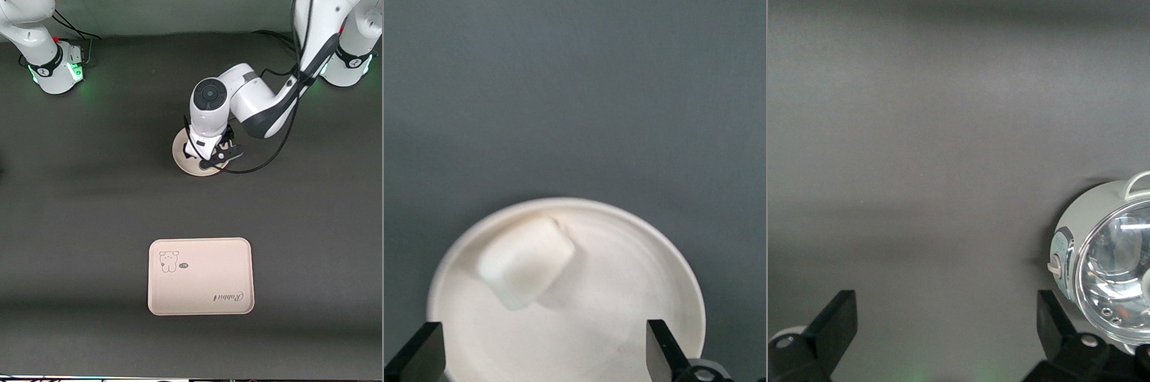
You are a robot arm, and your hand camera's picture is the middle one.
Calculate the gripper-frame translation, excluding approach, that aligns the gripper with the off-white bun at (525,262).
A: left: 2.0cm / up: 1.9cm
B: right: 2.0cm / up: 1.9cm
A
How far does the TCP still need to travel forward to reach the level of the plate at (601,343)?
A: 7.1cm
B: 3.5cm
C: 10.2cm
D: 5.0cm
C
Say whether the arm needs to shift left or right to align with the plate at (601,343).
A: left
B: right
B
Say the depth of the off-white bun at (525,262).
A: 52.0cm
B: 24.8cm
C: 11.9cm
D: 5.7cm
B
